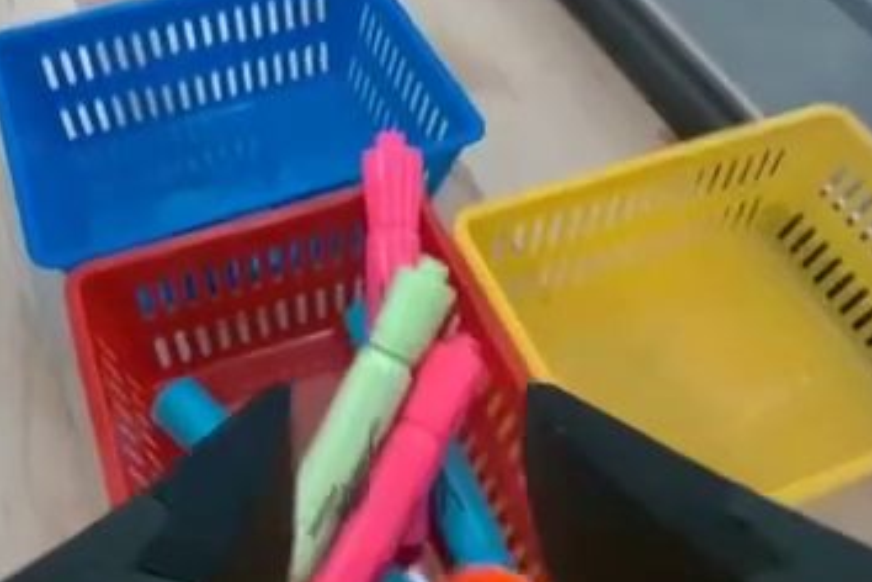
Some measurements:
**Pushed sideways the short way to the frame's border, which border does the yellow bin at <742, 284> hit, right or left?**
right

**Suppose the image is mirrored across its vertical midline. Is the yellow bin at <742, 284> then left or right of centre?**
left

